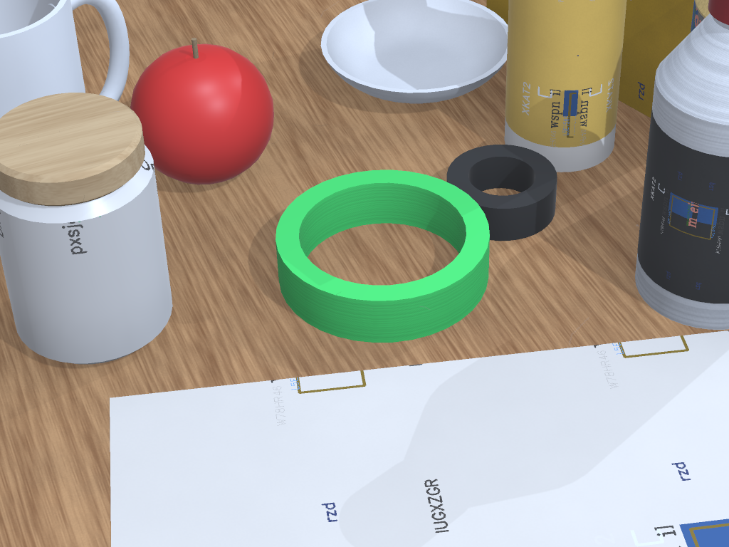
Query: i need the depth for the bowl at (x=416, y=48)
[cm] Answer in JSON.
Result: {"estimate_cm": 89.0}
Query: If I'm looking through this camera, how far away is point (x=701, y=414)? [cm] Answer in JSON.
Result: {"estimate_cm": 66.6}
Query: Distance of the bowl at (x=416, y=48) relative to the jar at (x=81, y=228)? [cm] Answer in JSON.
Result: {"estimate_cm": 30.0}
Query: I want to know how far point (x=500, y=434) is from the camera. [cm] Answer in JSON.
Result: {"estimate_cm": 66.1}
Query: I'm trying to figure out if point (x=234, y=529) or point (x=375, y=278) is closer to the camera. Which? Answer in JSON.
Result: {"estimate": "point (x=234, y=529)"}
